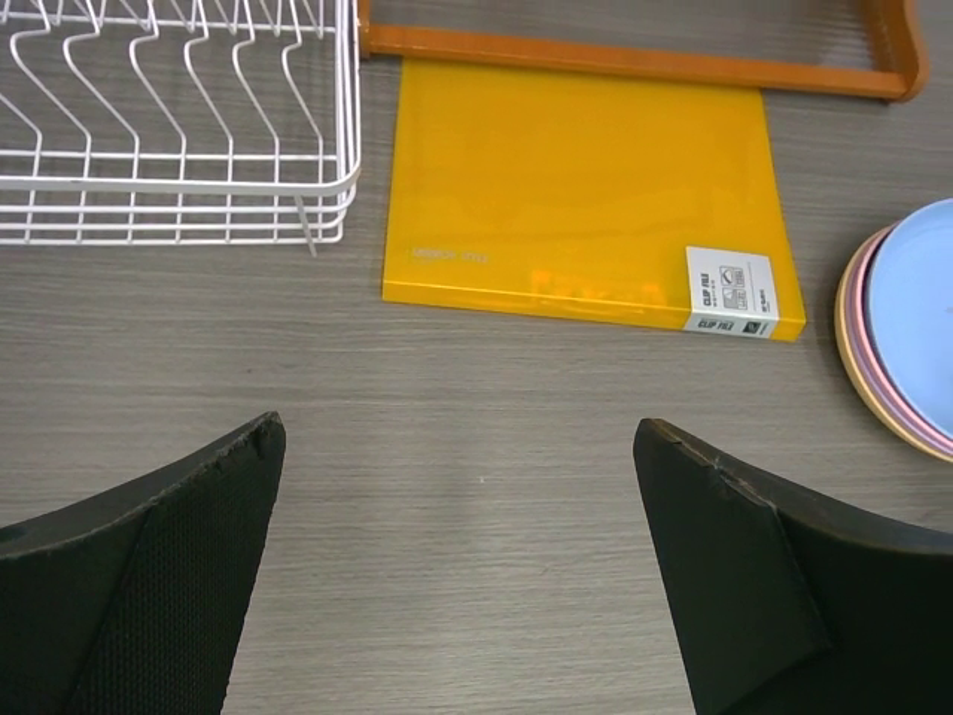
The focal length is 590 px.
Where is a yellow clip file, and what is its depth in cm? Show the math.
Pixel: (581, 194)
Opposite edges: (391, 181), (783, 216)
Size in the image = sqrt((783 - 391)^2 + (216 - 181)^2) = 394 px
Real size ≈ 31.1 cm
Distance = focal length * real size / size in the image = 590 * 31.1 / 394 = 46.6 cm
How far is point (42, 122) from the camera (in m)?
0.398
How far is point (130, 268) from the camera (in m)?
0.384
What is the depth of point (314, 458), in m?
0.371
